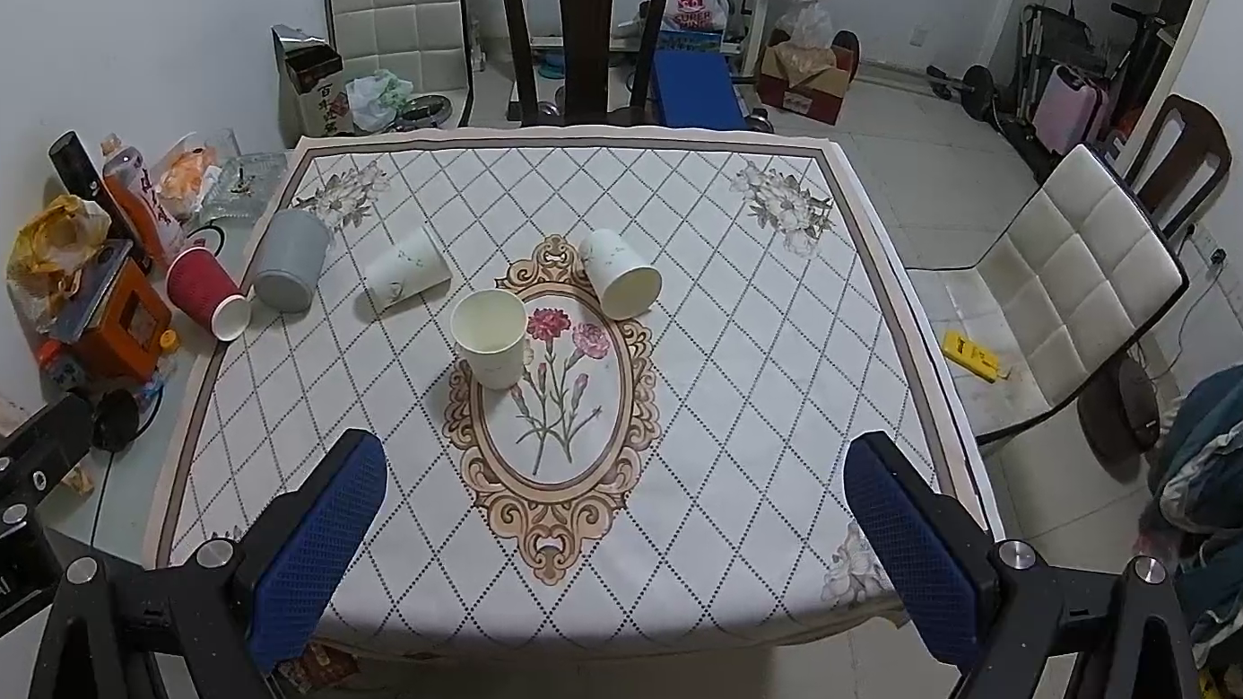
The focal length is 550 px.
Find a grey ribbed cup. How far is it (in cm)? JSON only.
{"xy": [291, 261], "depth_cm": 56.6}
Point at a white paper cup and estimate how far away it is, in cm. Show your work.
Location: (621, 273)
Edges: (580, 243), (649, 309)
Size in the image = √((649 - 580)² + (309 - 243)²) = 95 px
True size ≈ 10.8 cm
Depth = focal length · true size / size in the image = 550 · 10.8 / 95 = 62.5 cm
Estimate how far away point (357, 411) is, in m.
0.525
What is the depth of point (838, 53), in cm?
215.5
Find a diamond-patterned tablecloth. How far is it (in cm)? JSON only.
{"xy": [708, 312], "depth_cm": 63.5}
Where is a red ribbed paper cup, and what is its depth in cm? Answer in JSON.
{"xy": [209, 289], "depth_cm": 53.3}
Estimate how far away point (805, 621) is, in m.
0.423
